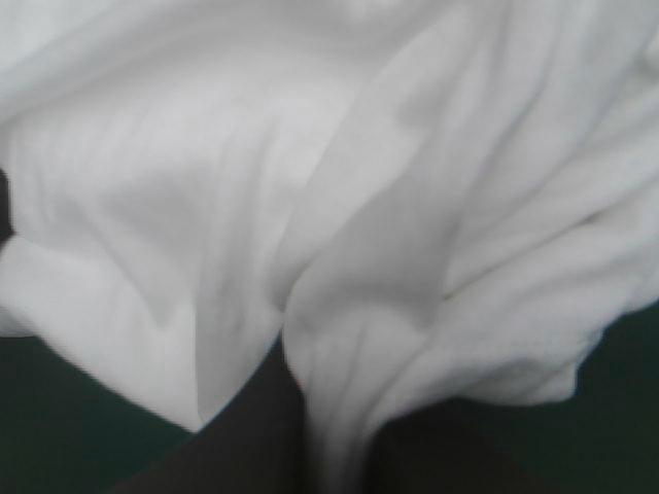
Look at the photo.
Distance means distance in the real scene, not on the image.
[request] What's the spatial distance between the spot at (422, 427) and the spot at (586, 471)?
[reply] approximately 6.9cm
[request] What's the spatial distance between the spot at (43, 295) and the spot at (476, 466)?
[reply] approximately 15.4cm
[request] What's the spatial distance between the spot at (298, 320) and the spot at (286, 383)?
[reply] approximately 1.4cm
